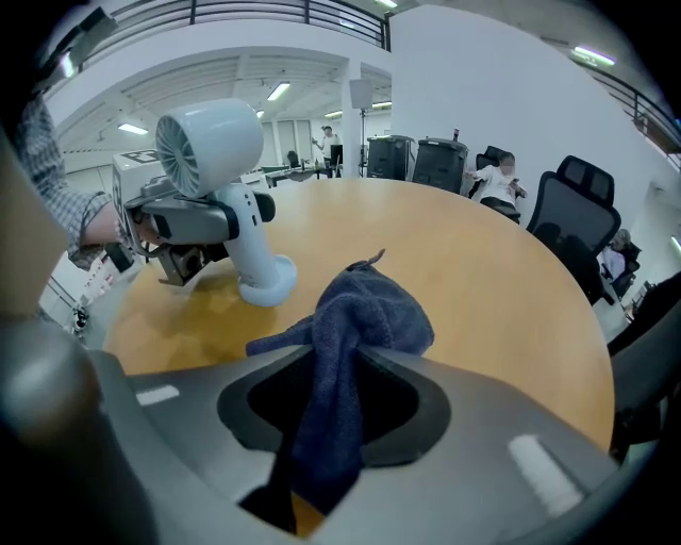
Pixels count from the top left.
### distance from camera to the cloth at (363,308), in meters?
0.101

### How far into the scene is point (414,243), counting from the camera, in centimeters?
26.8

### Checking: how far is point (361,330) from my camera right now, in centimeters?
9.9

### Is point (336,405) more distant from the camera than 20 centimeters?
No

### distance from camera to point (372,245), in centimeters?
26.5

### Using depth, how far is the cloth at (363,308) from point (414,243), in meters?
0.218

